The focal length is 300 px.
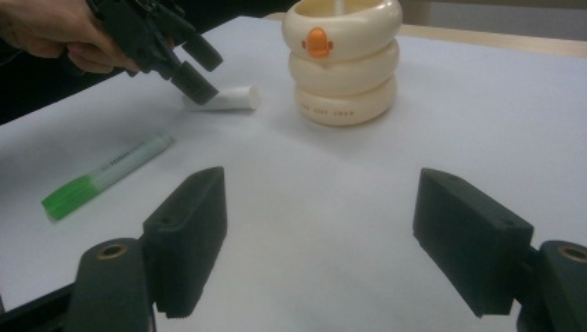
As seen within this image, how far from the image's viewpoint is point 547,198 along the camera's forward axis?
0.198 metres

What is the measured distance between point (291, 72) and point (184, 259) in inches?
9.46

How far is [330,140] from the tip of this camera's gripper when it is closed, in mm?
172

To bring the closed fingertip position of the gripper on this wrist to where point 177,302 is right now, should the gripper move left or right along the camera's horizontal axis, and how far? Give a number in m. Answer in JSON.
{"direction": "left", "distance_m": 0.036}

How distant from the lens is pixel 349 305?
0.169 metres

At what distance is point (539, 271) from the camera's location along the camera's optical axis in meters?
0.062

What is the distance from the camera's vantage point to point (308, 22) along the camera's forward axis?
23.6 centimetres

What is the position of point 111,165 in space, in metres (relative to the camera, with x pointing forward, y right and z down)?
(0.284, -0.172, -0.001)

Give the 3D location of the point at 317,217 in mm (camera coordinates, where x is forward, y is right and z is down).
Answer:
(217, 18, 37)

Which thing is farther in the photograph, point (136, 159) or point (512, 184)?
point (136, 159)

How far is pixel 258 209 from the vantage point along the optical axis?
9.13 inches

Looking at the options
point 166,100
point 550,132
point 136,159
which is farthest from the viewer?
point 166,100

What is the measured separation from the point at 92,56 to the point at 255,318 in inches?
10.50

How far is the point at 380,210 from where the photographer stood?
0.213m

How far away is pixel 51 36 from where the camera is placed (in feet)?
0.841

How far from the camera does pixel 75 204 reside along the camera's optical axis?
0.264 metres

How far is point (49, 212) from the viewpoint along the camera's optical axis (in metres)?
0.254

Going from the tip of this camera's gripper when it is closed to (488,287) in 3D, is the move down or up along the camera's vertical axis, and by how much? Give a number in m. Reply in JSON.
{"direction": "down", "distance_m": 0.022}

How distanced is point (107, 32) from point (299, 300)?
0.263 metres

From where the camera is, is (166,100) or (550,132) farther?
(166,100)

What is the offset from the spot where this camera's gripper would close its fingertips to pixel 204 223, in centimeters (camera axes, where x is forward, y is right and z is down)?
(-3.3, -3.2, 0.9)

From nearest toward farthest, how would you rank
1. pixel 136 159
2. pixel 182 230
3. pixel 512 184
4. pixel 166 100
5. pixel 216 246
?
pixel 182 230 < pixel 216 246 < pixel 512 184 < pixel 136 159 < pixel 166 100

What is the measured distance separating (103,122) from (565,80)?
1.675 feet

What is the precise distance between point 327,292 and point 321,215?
57 millimetres

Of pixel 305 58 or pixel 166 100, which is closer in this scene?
pixel 305 58

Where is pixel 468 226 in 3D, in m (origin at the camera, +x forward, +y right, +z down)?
(0.075, 0.044, 0.015)

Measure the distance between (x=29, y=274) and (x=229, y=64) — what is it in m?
0.337
